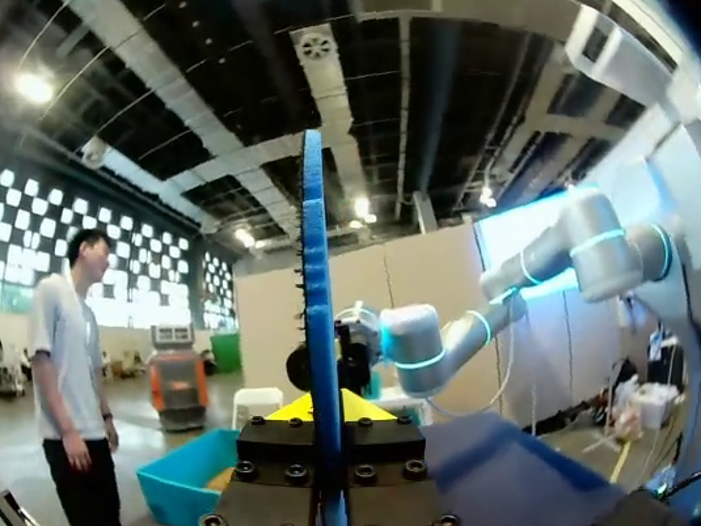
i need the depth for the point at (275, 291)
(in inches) 105.0 in
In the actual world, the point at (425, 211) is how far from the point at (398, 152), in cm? 176.1 cm
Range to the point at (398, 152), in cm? 687.2 cm
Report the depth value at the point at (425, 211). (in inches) 291.7 in
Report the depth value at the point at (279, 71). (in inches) 188.1 in
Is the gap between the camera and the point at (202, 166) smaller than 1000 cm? yes
